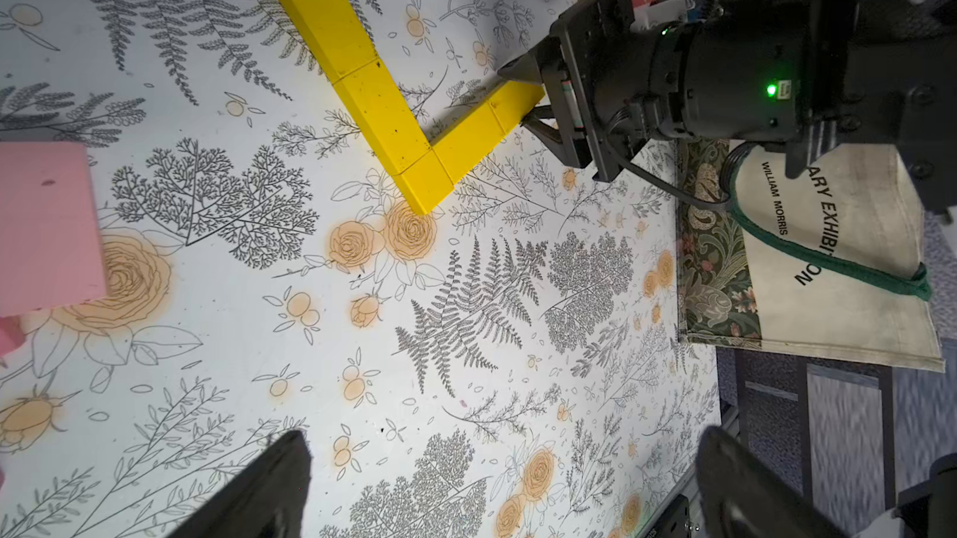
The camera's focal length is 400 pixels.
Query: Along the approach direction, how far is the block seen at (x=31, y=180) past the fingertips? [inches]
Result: 3.0
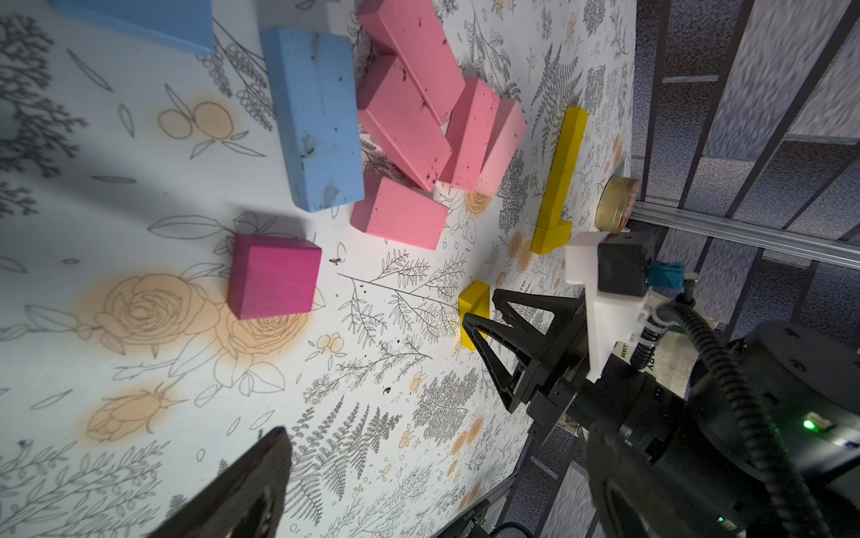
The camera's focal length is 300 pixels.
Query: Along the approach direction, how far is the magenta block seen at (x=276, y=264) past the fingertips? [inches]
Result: 1.9
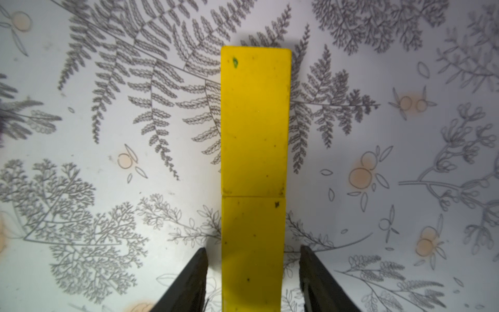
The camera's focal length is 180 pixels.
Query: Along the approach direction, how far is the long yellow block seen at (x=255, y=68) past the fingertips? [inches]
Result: 0.8
